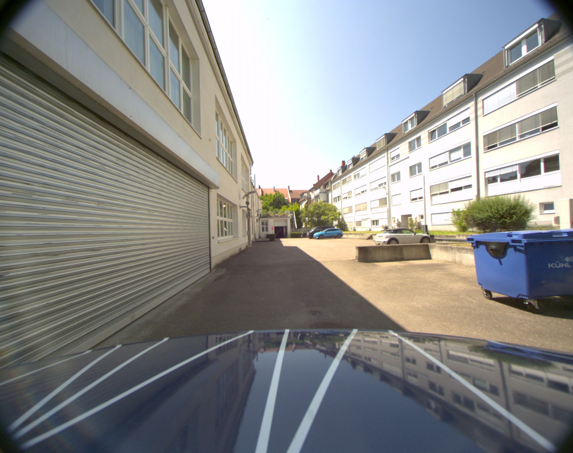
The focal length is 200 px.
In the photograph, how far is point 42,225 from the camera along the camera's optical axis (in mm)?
2199

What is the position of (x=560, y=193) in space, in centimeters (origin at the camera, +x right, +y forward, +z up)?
(1737, 1282, 222)

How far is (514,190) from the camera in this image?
15202 millimetres

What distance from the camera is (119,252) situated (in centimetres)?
325

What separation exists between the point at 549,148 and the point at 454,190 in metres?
10.7

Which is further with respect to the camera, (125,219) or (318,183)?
(318,183)

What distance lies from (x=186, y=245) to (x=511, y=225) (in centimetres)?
1698

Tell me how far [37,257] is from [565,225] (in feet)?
51.7

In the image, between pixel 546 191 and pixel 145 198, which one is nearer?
pixel 145 198

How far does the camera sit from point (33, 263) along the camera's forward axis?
6.85ft

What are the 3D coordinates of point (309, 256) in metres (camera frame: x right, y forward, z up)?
(1.31, 11.84, -1.60)

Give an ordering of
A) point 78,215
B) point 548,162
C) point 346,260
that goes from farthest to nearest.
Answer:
point 548,162 → point 346,260 → point 78,215

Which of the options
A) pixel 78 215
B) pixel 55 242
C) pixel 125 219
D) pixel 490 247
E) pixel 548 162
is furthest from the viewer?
pixel 548 162

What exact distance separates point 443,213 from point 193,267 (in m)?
24.2

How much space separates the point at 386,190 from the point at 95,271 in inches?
1275

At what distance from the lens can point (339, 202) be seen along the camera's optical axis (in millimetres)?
45644

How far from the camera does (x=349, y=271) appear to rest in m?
7.29

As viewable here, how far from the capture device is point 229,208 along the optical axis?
41.2 feet

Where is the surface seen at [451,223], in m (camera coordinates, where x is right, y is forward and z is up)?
(16.39, 20.10, 0.49)

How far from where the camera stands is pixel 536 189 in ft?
45.8

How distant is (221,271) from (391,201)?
2736 centimetres

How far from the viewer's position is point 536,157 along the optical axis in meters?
13.8

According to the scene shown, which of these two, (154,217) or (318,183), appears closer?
(154,217)
